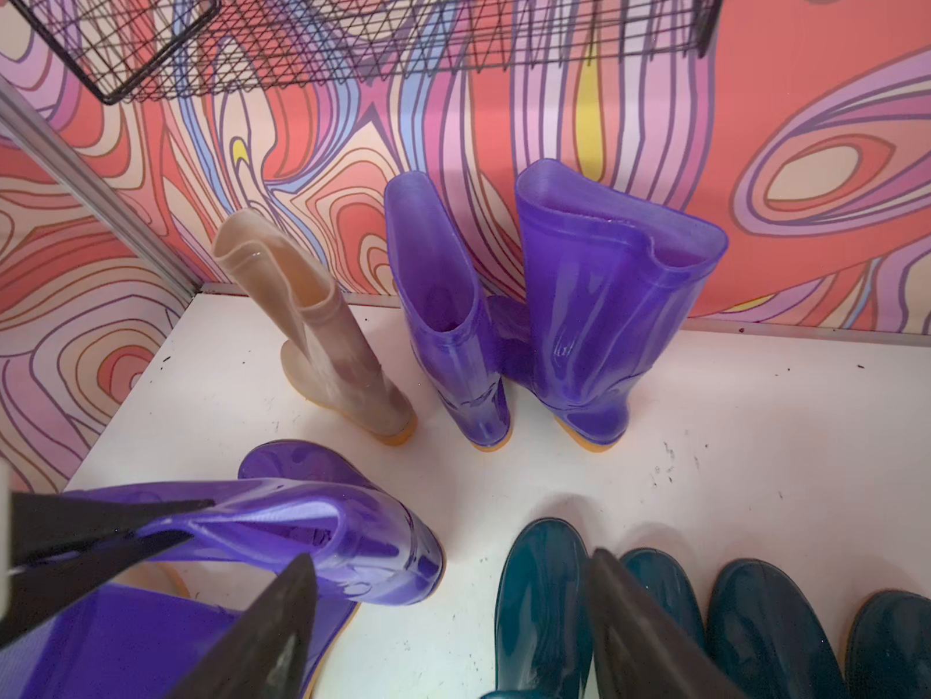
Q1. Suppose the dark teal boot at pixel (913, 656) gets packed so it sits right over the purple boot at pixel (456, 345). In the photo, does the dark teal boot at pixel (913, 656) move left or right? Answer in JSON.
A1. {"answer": "left"}

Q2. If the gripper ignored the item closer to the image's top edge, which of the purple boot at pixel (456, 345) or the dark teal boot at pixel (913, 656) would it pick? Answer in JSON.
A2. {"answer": "the dark teal boot"}

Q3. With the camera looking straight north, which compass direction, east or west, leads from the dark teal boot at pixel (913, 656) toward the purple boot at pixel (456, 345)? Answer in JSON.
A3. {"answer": "west"}

